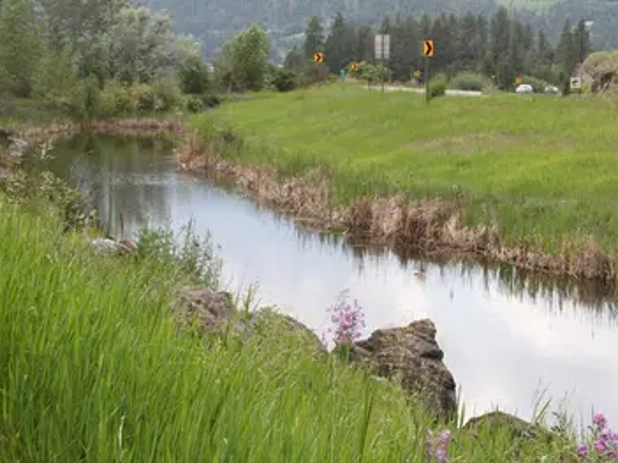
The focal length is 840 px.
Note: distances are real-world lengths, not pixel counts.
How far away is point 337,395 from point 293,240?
1671 cm

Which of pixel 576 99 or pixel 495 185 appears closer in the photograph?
pixel 495 185

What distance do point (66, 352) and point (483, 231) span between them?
16555mm

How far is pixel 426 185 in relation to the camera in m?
23.0

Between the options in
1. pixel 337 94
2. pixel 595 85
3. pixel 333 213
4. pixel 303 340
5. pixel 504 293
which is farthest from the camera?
pixel 595 85

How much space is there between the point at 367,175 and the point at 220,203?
4.67m

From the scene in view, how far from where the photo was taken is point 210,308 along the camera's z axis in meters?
7.75

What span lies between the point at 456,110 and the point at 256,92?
4018 centimetres

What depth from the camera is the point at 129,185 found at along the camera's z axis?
2937 cm

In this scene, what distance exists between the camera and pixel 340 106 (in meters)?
46.8

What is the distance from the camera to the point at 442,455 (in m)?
3.41

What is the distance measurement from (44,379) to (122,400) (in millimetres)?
396

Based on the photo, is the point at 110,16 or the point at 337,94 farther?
the point at 110,16

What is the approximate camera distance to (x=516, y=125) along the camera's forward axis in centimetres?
3178

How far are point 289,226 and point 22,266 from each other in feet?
60.5

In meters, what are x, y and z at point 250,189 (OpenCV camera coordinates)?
(-1.97, -1.45, 28.47)

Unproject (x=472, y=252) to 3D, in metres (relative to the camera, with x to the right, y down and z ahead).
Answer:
(3.78, 0.48, 19.13)

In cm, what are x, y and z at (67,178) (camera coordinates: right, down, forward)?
(-813, -180, 2854)

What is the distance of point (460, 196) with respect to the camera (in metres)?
21.2

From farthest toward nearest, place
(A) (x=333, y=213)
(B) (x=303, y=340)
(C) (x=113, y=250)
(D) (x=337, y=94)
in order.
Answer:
(D) (x=337, y=94) → (A) (x=333, y=213) → (C) (x=113, y=250) → (B) (x=303, y=340)

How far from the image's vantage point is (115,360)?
128 inches

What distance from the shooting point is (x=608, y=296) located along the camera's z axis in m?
15.7

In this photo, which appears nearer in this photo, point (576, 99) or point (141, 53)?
point (576, 99)
